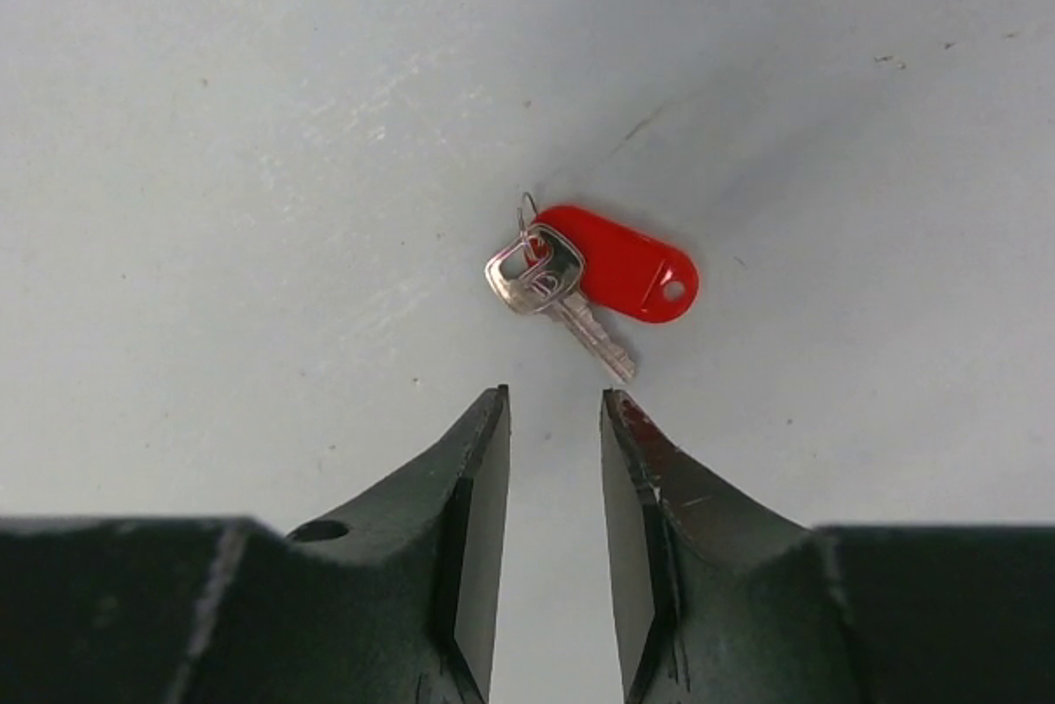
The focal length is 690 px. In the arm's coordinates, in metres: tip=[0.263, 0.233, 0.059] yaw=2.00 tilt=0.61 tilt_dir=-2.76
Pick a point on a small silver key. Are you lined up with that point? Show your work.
Small silver key: at (545, 287)
Going straight down, the gripper lands at: (551, 340)
Offset right in the image ≈ -0.001 m
Offset up in the image ≈ 0.017 m
Image right, in the arm's axes = (cos(yaw), sin(yaw)) = (cos(2.00), sin(2.00)) = (-0.416, 0.909)
Image up, in the arm's axes = (-sin(yaw), cos(yaw)) = (-0.909, -0.416)
Move = offset right × image right + offset up × image up = -0.001 × (-0.416, 0.909) + 0.017 × (-0.909, -0.416) = (-0.015, -0.008) m
Target = tip + move = (0.263, 0.233) + (-0.015, -0.008) = (0.248, 0.225) m
Length of the move = √((-0.015)² + (-0.008)²) = 0.017 m
Lined up (within 0.02 m)? 0.017 < 0.02, so yes
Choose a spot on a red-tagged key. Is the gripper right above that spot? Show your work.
Red-tagged key: at (640, 276)
Going straight down, the gripper lands at: (551, 340)
Offset right in the image ≈ 0.024 m
Offset up in the image ≈ 0.020 m
Image right, in the arm's axes = (cos(yaw), sin(yaw)) = (cos(2.00), sin(2.00)) = (-0.416, 0.909)
Image up, in the arm's axes = (-sin(yaw), cos(yaw)) = (-0.909, -0.416)
Move = offset right × image right + offset up × image up = 0.024 × (-0.416, 0.909) + 0.020 × (-0.909, -0.416) = (-0.028, 0.013) m
Target = tip + move = (0.263, 0.233) + (-0.028, 0.013) = (0.235, 0.246) m
Length of the move = √((-0.028)² + 0.013²) = 0.031 m
Lined up (within 0.02 m)? 0.031 ≥ 0.02, so no
